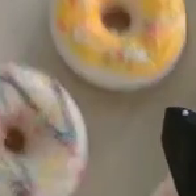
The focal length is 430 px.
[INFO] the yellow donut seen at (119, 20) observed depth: 0.16 meters
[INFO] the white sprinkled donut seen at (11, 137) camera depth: 0.14 meters
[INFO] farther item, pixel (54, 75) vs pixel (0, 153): Pixel (54, 75)
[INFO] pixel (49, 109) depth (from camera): 0.14 meters
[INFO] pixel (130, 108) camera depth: 0.16 meters
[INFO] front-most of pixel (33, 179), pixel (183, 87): Pixel (33, 179)
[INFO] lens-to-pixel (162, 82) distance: 0.16 meters
